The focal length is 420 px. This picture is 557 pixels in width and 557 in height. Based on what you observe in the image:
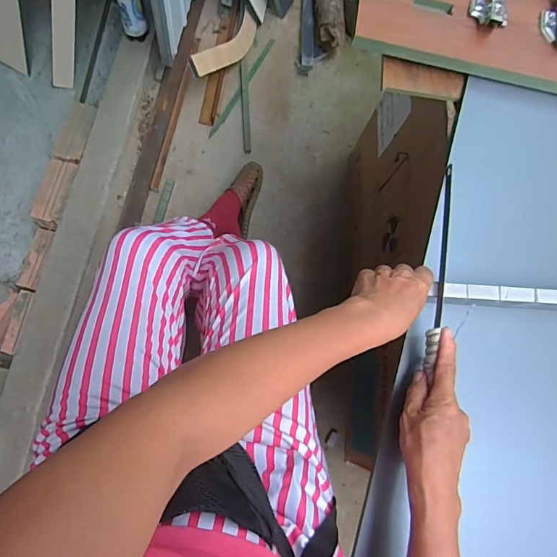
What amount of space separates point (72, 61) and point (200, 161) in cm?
58.3

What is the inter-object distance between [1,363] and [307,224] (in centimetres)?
88.1

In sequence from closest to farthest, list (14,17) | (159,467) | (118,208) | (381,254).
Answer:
1. (159,467)
2. (381,254)
3. (118,208)
4. (14,17)

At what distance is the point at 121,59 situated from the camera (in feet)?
3.830

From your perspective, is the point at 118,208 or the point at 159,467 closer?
the point at 159,467

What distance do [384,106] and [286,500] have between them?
886 mm

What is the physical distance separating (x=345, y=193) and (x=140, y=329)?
0.801m

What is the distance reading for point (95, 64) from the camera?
4.622 feet

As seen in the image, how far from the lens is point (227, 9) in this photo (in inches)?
50.76

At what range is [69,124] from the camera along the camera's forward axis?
1.134 metres

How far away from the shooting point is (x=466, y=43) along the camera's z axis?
1.901ft

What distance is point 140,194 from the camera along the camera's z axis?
3.596 feet

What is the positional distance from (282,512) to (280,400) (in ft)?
0.499

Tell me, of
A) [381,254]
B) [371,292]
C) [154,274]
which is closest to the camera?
[371,292]

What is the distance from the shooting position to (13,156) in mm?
1278

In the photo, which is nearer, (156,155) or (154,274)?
(154,274)

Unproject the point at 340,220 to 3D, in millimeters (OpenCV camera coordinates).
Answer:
(161, -151, 1142)

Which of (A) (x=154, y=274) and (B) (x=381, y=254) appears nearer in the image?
(A) (x=154, y=274)

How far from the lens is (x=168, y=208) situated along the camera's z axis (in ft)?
3.592

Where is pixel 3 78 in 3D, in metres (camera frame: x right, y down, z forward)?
(-0.913, -0.660, 1.367)

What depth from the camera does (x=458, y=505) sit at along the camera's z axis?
0.374 m

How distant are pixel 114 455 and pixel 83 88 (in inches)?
58.02

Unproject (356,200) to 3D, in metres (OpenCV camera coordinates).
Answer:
(0.199, -0.201, 1.127)
